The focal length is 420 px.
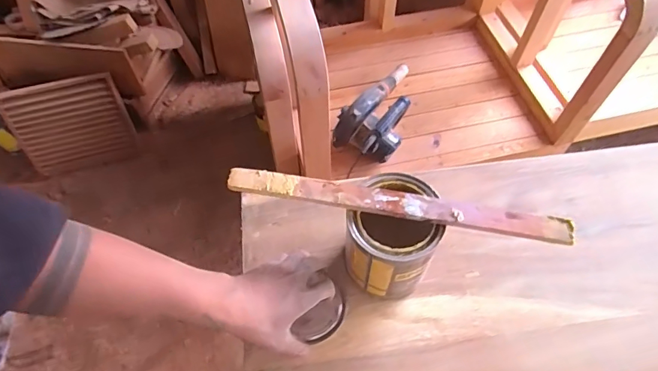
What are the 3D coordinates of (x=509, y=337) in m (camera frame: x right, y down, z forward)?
(0.217, 0.181, 0.506)

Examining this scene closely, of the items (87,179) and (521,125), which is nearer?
(521,125)

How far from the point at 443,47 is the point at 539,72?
12.51 inches

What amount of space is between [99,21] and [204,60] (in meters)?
0.429

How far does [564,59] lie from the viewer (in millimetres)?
1376

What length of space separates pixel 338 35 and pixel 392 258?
45.62 inches

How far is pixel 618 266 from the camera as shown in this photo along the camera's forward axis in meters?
0.551

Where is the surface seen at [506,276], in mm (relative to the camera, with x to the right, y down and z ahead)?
(228, 117, 544)

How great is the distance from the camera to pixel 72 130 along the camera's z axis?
1548 millimetres

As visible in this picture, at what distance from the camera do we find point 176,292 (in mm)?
400

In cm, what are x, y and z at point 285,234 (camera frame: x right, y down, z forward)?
(-6.0, 6.8, 58.4)

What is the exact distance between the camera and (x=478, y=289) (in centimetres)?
53.7

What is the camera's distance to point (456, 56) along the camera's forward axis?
1424 millimetres

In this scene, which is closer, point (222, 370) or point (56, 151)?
point (222, 370)

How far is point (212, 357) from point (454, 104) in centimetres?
104.5

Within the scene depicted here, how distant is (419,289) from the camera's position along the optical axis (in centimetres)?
53.5

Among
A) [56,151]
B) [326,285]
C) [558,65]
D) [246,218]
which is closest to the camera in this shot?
[326,285]

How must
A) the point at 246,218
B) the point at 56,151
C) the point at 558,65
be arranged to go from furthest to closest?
the point at 56,151 → the point at 558,65 → the point at 246,218

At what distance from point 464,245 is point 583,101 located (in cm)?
71.9

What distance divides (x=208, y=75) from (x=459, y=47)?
1.032 metres

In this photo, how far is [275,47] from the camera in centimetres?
93.5

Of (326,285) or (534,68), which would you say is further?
(534,68)

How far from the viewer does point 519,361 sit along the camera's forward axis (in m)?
0.491
